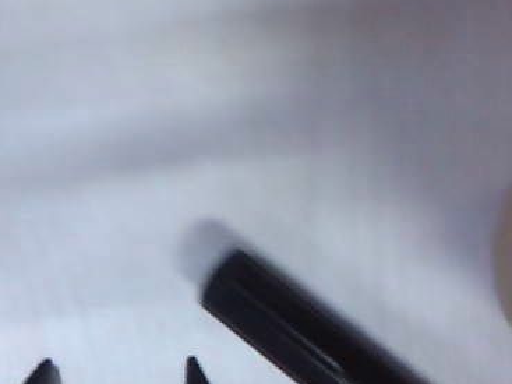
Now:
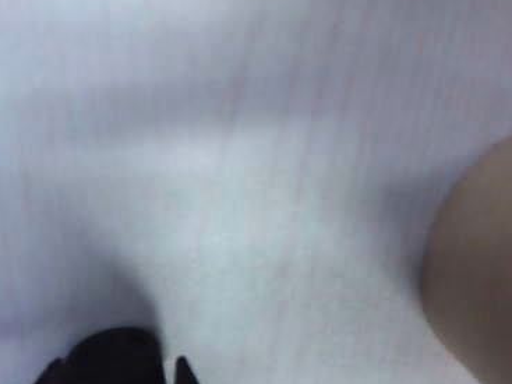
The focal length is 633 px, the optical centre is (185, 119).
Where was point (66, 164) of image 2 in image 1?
[208, 210]
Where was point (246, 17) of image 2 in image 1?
[314, 98]
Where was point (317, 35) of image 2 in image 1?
[367, 103]
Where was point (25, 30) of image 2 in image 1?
[174, 127]
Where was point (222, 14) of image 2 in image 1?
[297, 99]
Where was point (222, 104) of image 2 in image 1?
[308, 158]
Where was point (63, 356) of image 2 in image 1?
on the gripper
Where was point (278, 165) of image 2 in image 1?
[357, 197]
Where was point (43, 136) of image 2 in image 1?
[192, 193]
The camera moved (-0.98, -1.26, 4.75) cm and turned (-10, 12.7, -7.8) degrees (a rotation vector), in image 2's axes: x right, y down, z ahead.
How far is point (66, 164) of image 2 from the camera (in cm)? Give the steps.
Match in image 1: (208, 210)
Lens distortion: small
Corrected for the turn = (208, 210) rotated by (10, -12.7, 7.8) degrees = (62, 92)
Parallax in y = 92 - 164 = -72 px
Pixels from centre = 92 - 119 = -27 px
Depth = (focal length * move down - pixels from centre * move ahead) / parallax = (633 * (-1.26) - (-27) * 4.75) / (-72) = (-797.58 - (-128.25)) / (-72) = -669.33 / (-72) = 9.3 cm
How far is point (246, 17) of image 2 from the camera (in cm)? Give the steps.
Match in image 1: (314, 98)
Lens distortion: small
Corrected for the turn = (314, 98) rotated by (10, -12.7, 7.8) degrees = (182, -5)
Parallax in x = 182 - 246 = -64 px
Pixels from centre = 182 - 185 = -3 px
Depth = (focal length * move right - pixels from centre * move ahead) / parallax = (633 * (-0.98) - (-3) * 4.75) / (-64) = (-620.34 - (-14.25)) / (-64) = -606.09 / (-64) = 9.5 cm
